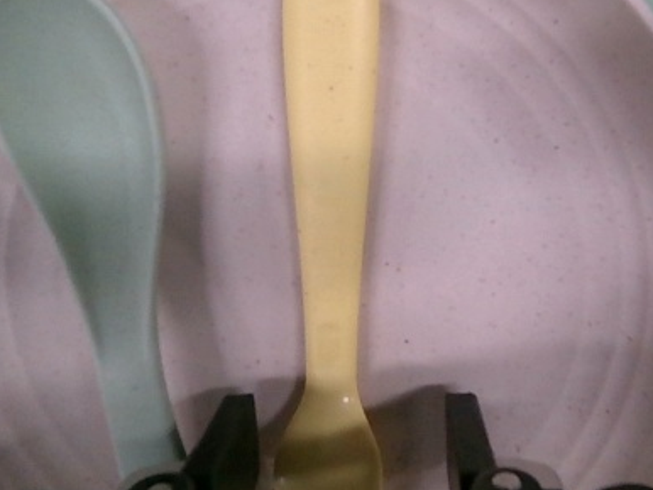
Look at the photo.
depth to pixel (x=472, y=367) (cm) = 16.3
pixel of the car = Not in frame
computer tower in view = N
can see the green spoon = Y
